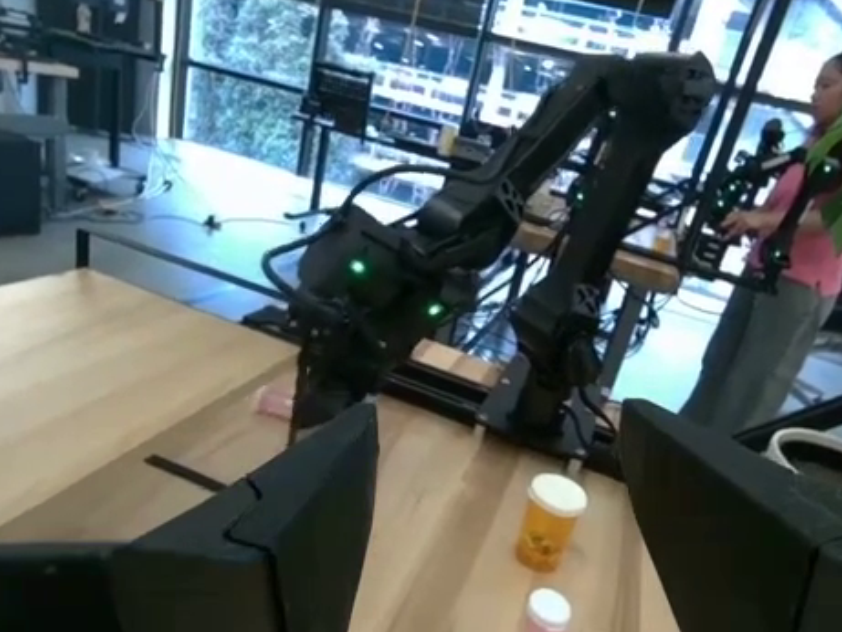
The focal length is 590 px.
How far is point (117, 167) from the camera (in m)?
4.272
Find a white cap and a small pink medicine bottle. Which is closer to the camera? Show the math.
White cap: at (557, 494), depth ≈ 46.5 cm
Small pink medicine bottle: at (550, 610), depth ≈ 35.7 cm
Comparison: 35.7 < 46.5
Closer: small pink medicine bottle
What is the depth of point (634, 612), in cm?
45.5
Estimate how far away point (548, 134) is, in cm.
50.3
